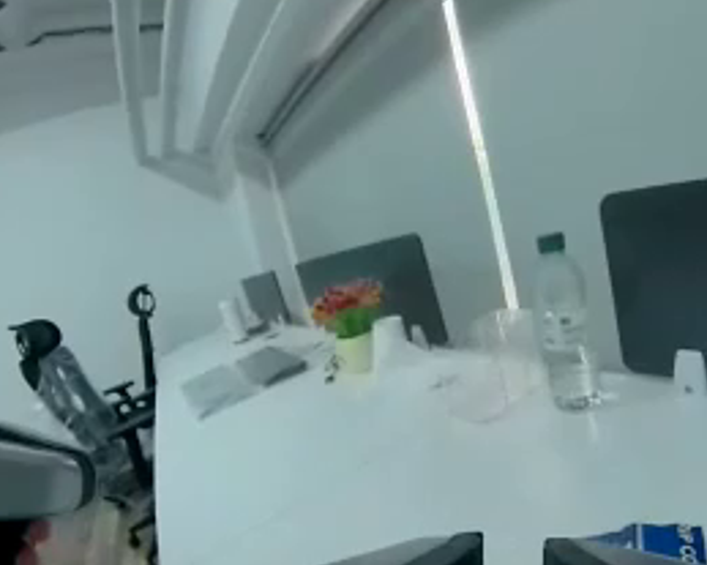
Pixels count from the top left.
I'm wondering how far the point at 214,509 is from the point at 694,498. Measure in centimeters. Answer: Around 55.4 centimeters.
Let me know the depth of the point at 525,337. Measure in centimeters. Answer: It's roughly 53.5 centimeters from the lens.
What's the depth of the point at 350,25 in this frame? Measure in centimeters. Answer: It's roughly 138.2 centimeters from the lens.
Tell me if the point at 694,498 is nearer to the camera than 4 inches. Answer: No.
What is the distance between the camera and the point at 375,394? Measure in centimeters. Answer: Somewhere near 72.8 centimeters.
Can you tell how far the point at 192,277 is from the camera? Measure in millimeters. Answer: 3109 millimeters.
